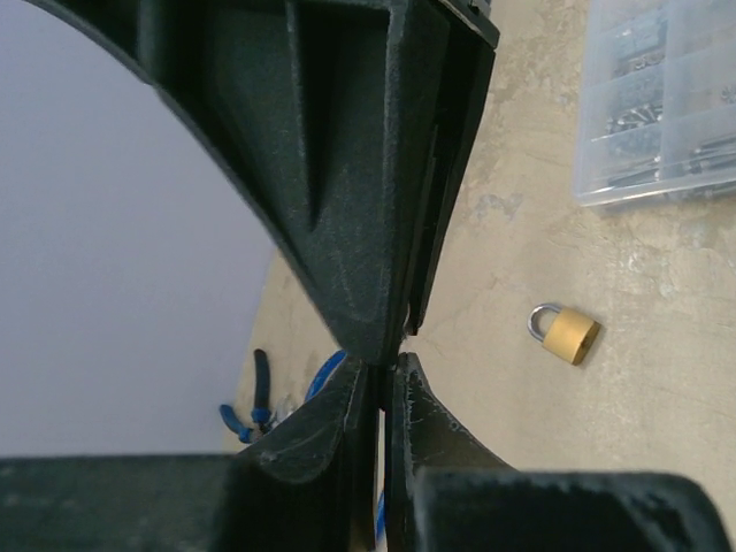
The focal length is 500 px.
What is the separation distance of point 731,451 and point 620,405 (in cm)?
7.0

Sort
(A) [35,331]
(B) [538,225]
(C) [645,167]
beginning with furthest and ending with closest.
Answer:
(A) [35,331], (B) [538,225], (C) [645,167]

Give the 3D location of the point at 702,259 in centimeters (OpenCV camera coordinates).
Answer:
(22.8, -1.1, 31.5)

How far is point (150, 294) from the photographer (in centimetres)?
69.7

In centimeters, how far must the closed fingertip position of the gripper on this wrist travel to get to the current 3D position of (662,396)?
25.2

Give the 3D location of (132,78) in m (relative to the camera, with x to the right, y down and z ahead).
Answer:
(-0.318, -0.268, 0.701)

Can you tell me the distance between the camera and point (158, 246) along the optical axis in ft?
2.324

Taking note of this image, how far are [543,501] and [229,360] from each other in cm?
76.8

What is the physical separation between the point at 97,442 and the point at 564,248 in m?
0.604

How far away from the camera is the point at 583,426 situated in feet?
1.117

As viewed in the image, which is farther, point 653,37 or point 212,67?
point 653,37

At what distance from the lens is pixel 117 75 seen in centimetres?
69.0

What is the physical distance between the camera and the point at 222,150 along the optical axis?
113mm

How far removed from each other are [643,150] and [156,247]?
0.613 m

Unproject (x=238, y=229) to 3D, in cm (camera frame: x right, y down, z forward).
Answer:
(-19.6, -7.1, 78.1)

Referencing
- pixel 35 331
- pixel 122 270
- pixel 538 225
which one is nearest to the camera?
pixel 538 225

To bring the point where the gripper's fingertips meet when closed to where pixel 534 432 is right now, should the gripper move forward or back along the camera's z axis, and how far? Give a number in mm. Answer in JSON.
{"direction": "forward", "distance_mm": 220}

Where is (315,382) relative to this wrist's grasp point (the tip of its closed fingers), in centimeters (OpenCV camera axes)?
(-6.7, 10.1, 44.8)

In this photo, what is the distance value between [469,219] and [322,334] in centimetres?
24.4

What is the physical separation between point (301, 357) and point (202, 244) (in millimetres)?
238

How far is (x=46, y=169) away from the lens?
0.634m

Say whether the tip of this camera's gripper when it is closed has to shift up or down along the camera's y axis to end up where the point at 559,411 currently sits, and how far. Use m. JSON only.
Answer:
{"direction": "down", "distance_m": 0.076}

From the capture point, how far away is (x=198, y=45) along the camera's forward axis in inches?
4.20

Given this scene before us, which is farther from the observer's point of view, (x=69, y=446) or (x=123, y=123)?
(x=123, y=123)

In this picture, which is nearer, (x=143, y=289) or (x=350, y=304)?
(x=350, y=304)

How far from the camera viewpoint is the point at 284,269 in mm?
763

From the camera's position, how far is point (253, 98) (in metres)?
0.106
